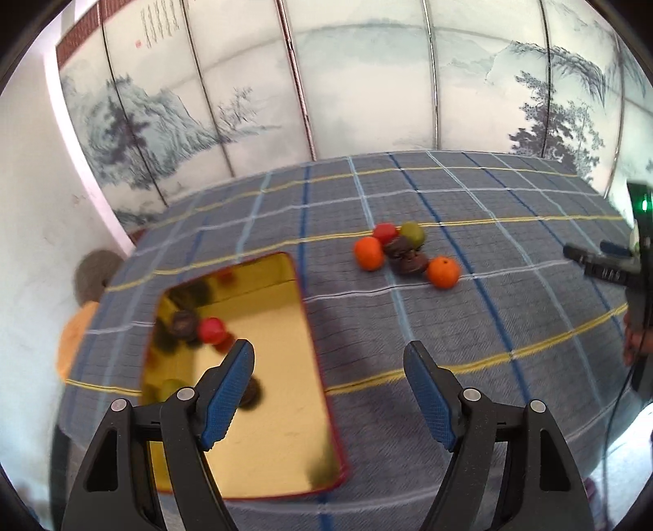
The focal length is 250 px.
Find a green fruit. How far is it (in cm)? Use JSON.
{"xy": [411, 229], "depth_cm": 29.9}
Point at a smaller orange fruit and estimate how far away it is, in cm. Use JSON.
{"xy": [368, 251], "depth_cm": 28.2}
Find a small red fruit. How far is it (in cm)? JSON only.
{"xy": [212, 331], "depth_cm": 24.6}
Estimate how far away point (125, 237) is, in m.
1.36
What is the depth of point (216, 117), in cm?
91.3
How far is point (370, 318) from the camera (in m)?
0.26
